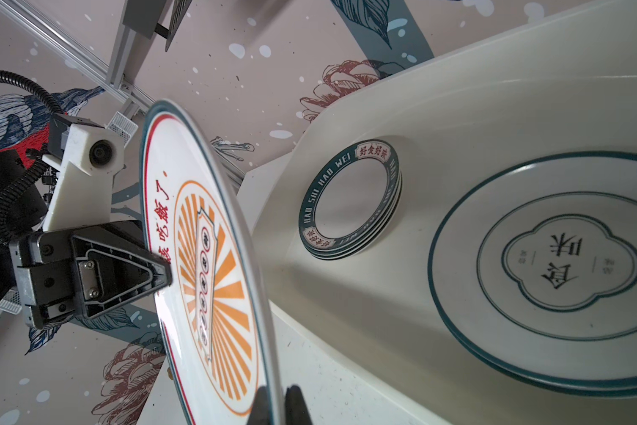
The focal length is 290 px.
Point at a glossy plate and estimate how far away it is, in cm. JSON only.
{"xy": [558, 254], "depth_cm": 23.5}
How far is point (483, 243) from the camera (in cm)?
28.3
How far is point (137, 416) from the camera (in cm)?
74.7
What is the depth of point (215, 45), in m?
0.566
